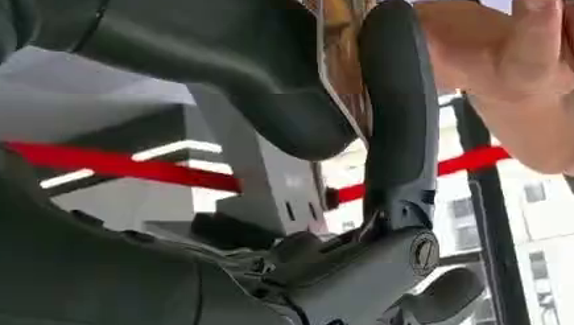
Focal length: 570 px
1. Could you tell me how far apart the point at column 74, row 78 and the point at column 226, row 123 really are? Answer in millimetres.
1815
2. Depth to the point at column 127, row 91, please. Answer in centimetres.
319.2
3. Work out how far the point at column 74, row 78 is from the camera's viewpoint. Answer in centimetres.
294.2
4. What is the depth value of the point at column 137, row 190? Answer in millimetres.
3678
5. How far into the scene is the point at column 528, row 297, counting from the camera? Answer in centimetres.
307.8
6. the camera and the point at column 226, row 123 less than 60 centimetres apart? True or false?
False
